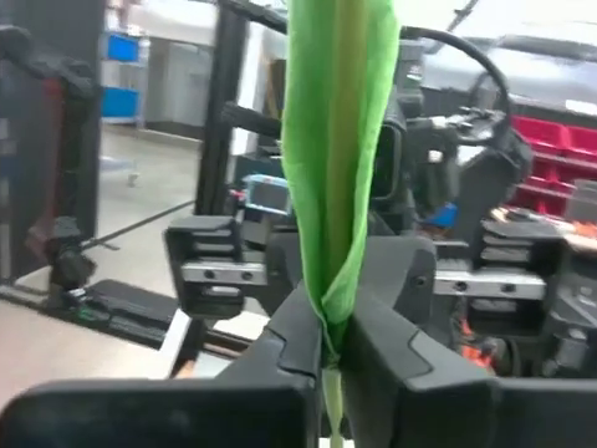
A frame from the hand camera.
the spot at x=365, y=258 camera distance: 168mm
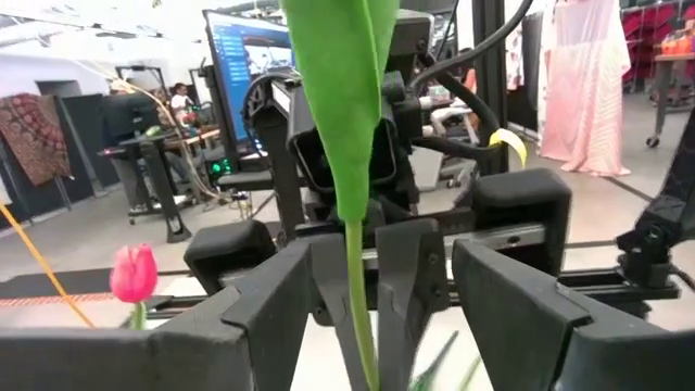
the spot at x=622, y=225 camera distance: 2544mm
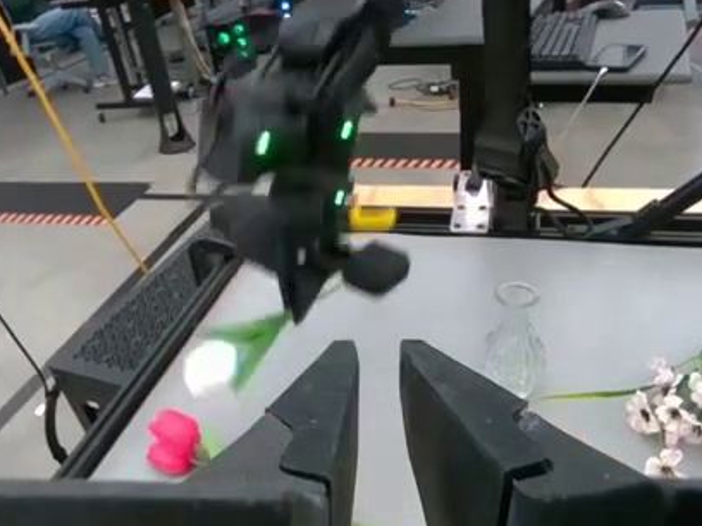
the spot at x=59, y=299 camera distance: 2367mm
